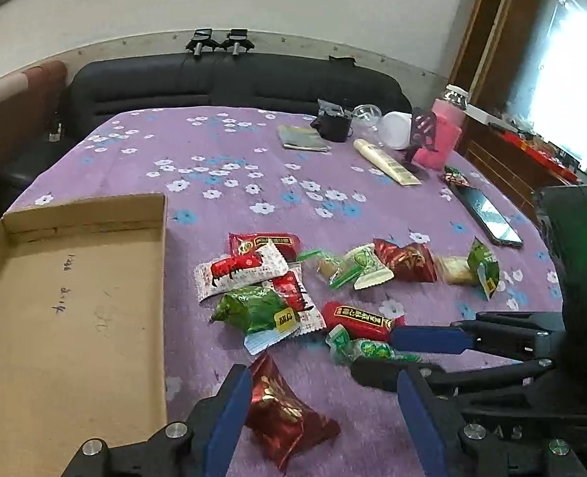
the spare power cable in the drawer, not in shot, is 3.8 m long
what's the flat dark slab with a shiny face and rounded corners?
It looks like a smartphone lying on the table.
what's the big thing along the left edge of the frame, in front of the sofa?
an open tan box or tray
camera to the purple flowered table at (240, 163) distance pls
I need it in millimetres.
The distance from the camera to the purple flowered table at (240, 163) is 422 mm.
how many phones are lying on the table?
just one
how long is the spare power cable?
The spare power cable is 3.8 m long.
